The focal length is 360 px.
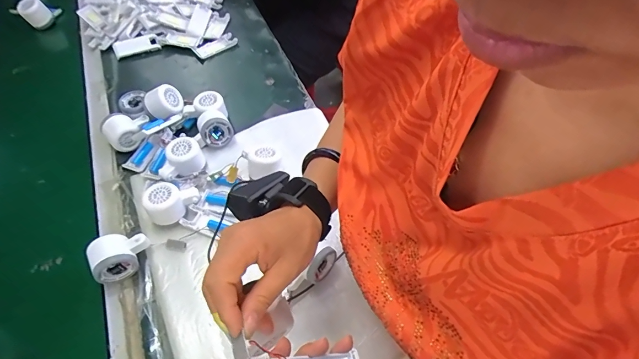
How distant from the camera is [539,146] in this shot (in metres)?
0.17

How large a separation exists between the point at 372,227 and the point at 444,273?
0.271 ft

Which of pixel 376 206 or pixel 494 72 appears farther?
pixel 376 206

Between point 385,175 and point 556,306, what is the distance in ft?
0.46

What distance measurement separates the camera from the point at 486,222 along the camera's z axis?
0.654 feet

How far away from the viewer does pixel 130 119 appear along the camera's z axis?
2.279 feet

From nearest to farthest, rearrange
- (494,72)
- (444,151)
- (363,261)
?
(494,72) → (444,151) → (363,261)

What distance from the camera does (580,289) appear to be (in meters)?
0.16

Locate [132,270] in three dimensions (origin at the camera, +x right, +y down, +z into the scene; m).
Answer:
(-0.286, 0.140, 0.555)

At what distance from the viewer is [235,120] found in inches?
29.68

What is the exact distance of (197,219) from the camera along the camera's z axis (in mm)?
593

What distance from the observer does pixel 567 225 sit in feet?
0.51

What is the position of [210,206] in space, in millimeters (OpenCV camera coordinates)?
(-183, 47, 614)

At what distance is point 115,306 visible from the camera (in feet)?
1.74

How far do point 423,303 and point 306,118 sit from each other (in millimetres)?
573

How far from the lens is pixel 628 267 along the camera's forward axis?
0.480 feet

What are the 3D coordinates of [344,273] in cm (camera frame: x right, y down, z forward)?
(3.9, 14.6, 54.8)

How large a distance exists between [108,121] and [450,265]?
0.68 metres

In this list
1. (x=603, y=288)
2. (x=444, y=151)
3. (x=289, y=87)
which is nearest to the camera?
(x=603, y=288)

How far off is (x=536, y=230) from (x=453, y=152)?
0.196 ft

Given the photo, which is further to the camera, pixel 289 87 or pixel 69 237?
pixel 69 237

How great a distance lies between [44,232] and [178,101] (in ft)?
3.65

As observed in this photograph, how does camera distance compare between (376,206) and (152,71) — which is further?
(152,71)
